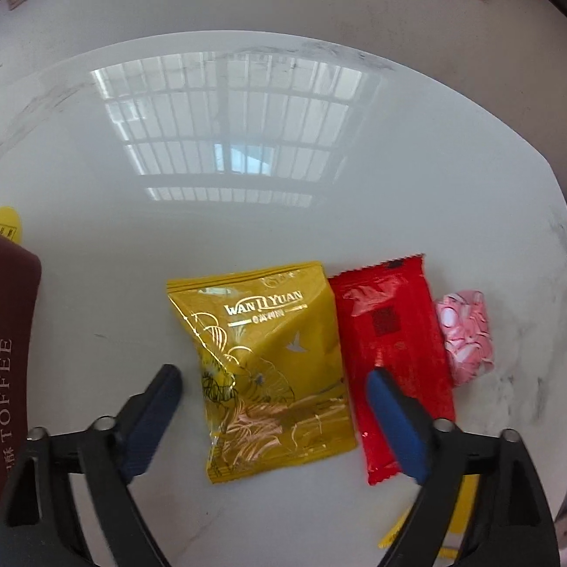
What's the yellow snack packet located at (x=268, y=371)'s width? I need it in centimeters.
Around 6.0 centimeters across.
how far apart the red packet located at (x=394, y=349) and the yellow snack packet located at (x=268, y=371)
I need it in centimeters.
~6.0 centimeters
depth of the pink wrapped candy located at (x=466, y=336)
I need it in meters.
Estimated at 0.109 meters.
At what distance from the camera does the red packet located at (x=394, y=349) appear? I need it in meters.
I'd estimate 0.115 meters.
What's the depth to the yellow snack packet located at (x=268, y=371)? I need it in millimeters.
104 millimeters or so.
